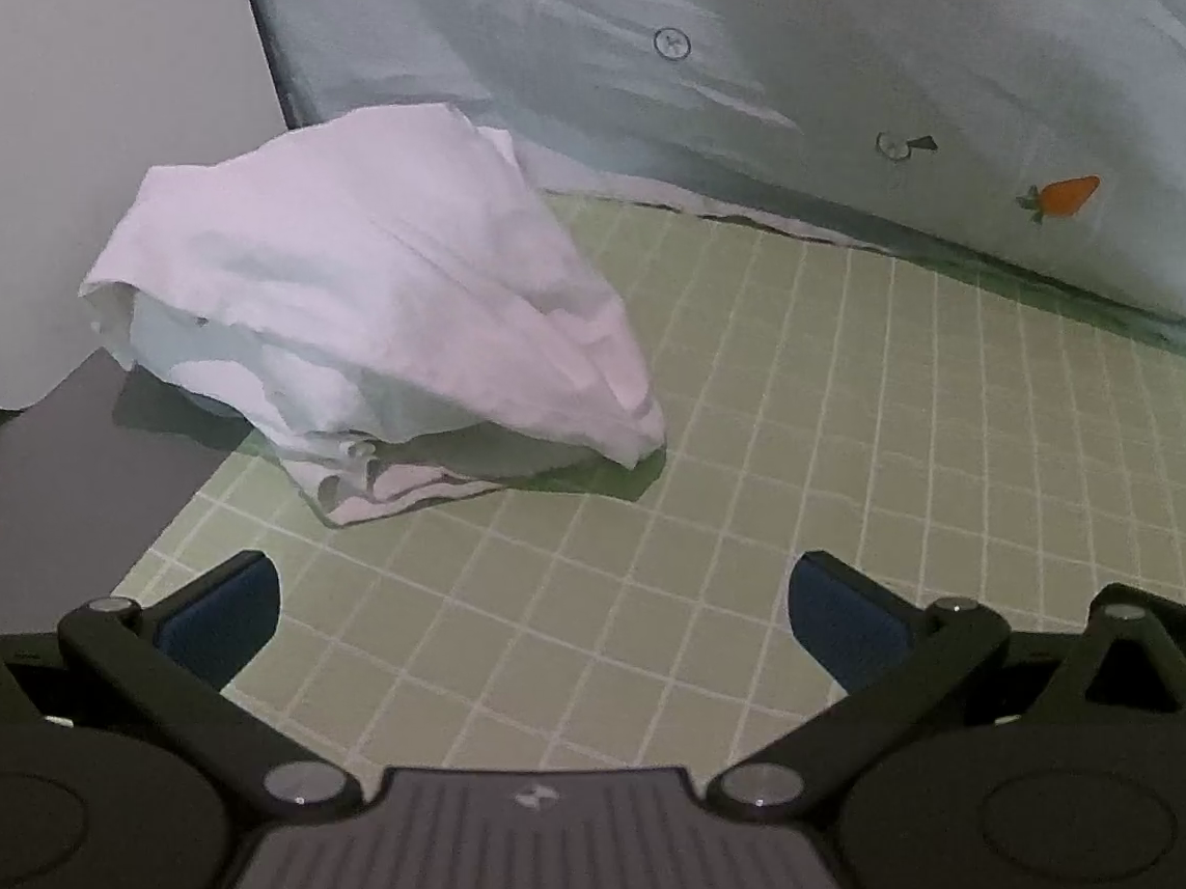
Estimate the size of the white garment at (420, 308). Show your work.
Physical size ~ 27.2 cm
Endpoints: (167, 381), (585, 262)
Apparent size = sqrt((585 - 167)**2 + (381 - 262)**2) = 435 px
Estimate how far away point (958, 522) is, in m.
0.398
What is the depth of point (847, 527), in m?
0.403
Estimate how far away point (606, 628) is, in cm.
36.8
